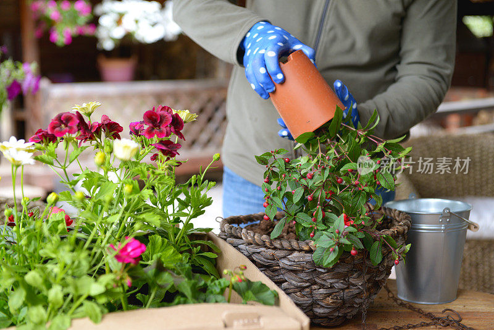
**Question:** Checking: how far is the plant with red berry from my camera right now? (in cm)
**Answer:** approx. 112.1 cm

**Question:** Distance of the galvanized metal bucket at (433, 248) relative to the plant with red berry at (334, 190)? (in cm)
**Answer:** approx. 24.6 cm

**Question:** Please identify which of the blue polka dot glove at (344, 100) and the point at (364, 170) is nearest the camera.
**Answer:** the point at (364, 170)

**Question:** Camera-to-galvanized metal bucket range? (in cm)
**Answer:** approx. 125.8 cm

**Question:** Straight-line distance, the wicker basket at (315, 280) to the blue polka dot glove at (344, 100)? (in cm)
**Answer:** approx. 35.5 cm

